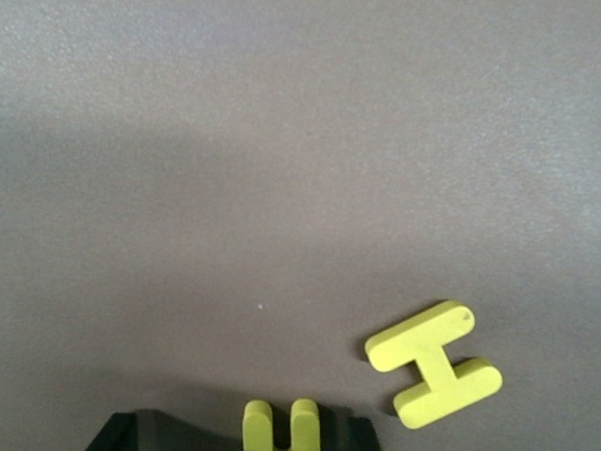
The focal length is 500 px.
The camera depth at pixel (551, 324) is 5.9 in.
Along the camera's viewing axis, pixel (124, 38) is 5.3 in out.
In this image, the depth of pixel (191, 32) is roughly 5.4 in.
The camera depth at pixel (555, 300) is 5.9 in.
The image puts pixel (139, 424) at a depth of 5.9 in.
